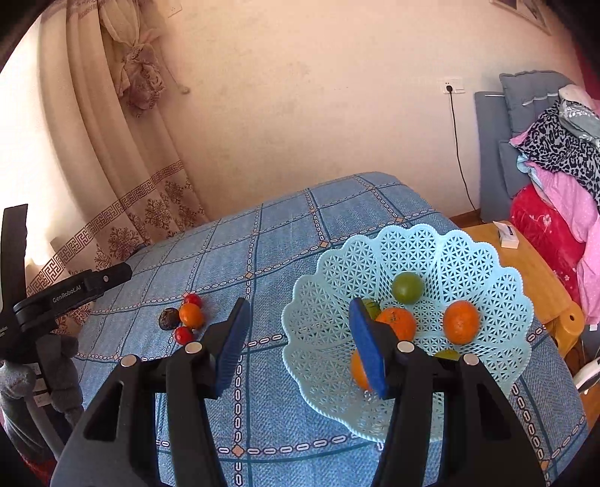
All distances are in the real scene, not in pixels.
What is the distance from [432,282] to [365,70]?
1096 mm

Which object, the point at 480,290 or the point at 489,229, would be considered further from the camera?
the point at 489,229

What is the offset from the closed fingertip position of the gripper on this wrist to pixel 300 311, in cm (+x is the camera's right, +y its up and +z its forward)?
(0.2, -2.2, 7.1)

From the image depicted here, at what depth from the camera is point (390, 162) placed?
1.10m

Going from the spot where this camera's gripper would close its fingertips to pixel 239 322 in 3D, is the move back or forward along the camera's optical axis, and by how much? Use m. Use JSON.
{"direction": "back", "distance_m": 0.027}

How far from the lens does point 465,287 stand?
0.19 metres

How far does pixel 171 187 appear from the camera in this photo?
1.06 metres

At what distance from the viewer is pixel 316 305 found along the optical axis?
21.5 cm

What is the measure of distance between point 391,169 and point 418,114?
13.78 inches

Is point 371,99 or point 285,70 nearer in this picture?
point 285,70

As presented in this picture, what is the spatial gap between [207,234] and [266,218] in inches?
6.46

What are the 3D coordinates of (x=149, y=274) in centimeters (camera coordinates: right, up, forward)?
(-34.4, -6.5, 45.5)

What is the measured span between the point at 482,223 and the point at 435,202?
0.44 meters

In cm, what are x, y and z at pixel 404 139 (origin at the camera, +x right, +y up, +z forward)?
(55.9, 56.0, 102.5)

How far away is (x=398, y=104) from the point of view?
92.5 cm

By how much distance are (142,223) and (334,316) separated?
0.84m

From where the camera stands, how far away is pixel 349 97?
36.42 inches

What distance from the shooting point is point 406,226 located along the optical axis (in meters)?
0.32

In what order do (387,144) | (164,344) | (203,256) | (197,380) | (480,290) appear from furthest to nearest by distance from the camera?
(387,144)
(203,256)
(164,344)
(480,290)
(197,380)

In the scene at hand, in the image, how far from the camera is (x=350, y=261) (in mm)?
246

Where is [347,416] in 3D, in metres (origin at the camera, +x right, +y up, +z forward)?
(0.032, -0.109, 0.115)

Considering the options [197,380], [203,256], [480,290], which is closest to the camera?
[197,380]

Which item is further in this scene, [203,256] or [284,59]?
[284,59]

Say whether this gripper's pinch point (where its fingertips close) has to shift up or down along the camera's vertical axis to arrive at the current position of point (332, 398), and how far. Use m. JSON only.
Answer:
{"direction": "down", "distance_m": 0.071}

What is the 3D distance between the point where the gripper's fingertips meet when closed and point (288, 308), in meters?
0.07

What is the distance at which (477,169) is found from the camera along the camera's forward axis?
1076 millimetres

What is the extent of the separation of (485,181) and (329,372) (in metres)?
1.54
